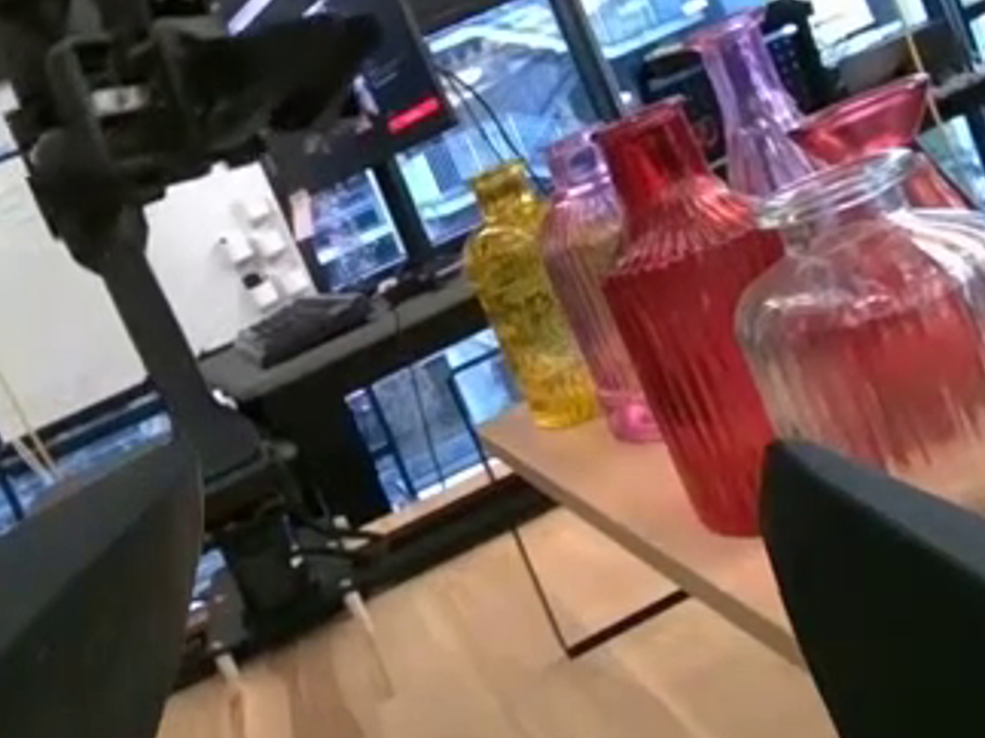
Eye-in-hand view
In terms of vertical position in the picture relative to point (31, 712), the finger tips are further up.
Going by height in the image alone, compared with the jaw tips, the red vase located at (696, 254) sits higher.
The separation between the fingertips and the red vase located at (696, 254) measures 197 millimeters.
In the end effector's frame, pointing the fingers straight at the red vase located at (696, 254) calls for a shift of 76 millimeters to the right and 30 millimeters down.
